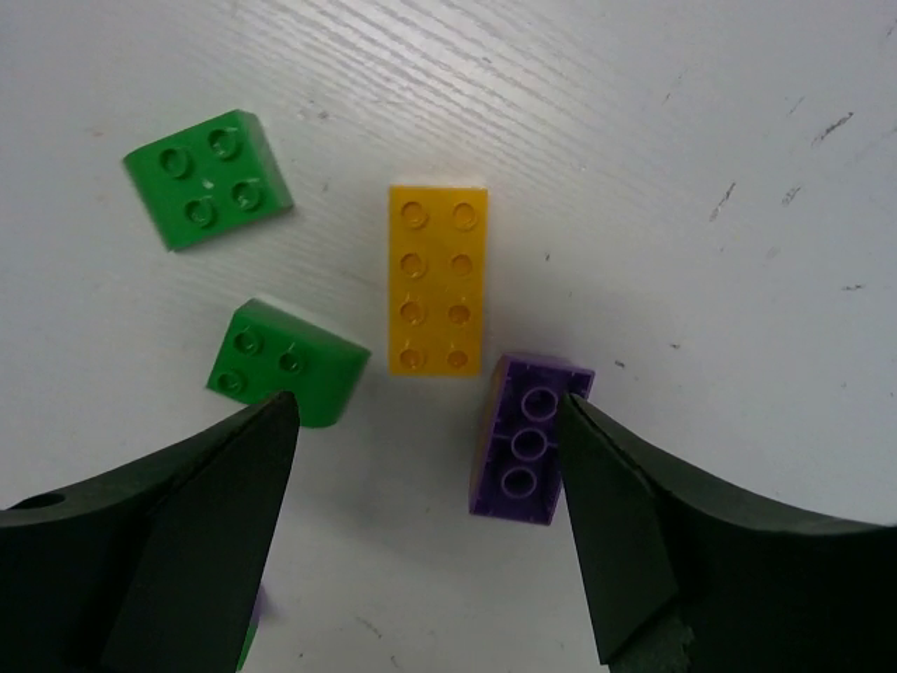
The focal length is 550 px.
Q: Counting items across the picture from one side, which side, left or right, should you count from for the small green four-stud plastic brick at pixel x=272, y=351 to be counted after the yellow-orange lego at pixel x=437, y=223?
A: right
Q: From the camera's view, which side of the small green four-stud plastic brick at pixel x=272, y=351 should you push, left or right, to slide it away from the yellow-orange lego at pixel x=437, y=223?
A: right
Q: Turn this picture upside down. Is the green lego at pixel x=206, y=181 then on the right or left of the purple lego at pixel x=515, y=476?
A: right
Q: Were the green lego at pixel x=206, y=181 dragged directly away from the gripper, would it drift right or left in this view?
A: left
